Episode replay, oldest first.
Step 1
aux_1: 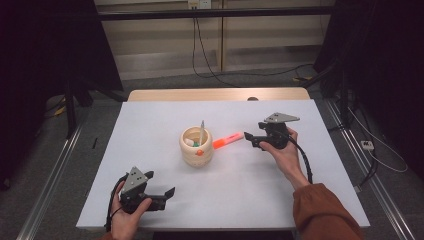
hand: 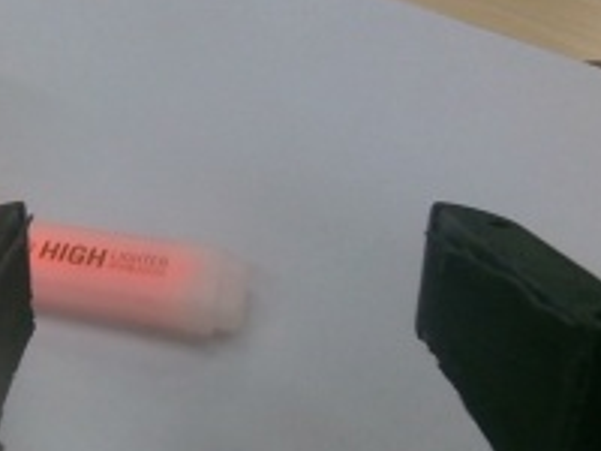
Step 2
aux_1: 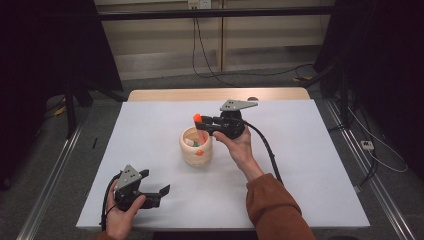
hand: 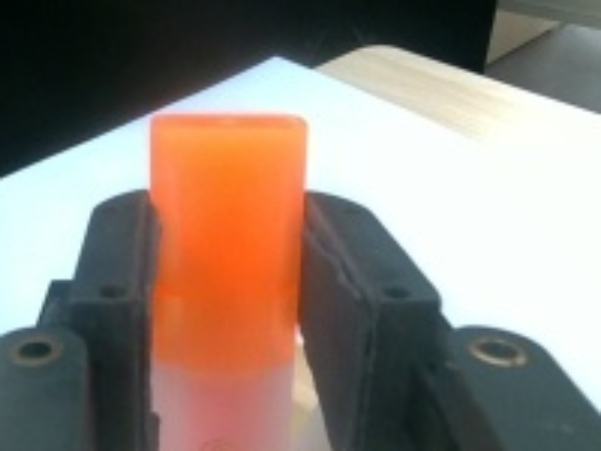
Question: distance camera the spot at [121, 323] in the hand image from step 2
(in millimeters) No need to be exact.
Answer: Depth: 68 millimeters.

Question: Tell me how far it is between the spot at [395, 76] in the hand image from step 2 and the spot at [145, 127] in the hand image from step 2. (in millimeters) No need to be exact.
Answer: About 198 millimeters.

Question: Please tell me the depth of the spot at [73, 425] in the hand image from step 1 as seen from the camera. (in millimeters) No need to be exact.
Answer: I'd estimate 158 millimeters.

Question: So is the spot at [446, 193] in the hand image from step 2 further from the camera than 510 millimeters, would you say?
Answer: no

